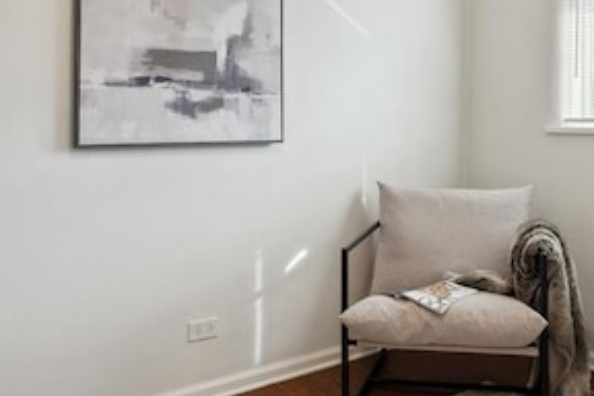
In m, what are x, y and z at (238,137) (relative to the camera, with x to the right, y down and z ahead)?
(-0.25, -0.28, 2.99)

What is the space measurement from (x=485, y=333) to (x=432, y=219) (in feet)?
2.36

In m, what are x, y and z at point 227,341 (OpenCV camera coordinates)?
(-0.28, 0.62, 3.11)

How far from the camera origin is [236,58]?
2926 millimetres

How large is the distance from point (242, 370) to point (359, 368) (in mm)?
580

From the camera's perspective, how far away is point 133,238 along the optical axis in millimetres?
2846

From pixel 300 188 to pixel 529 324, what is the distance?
1266 millimetres

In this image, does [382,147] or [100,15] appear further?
[382,147]

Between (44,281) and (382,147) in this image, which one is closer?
(44,281)

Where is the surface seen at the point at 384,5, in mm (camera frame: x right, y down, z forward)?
(462, -1018, 3371)

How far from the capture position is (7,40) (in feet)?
8.27

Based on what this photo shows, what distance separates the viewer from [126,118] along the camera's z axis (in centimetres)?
273

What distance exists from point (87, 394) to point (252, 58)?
1485mm

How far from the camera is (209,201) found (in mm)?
2997

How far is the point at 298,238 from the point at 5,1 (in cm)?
157

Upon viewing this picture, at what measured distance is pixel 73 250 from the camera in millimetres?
2731

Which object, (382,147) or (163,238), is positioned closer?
(163,238)

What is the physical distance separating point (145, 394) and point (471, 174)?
2030mm

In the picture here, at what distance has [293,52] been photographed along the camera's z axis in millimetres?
3113

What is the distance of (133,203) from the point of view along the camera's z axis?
2.82 metres

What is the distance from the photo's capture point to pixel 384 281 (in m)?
3.09
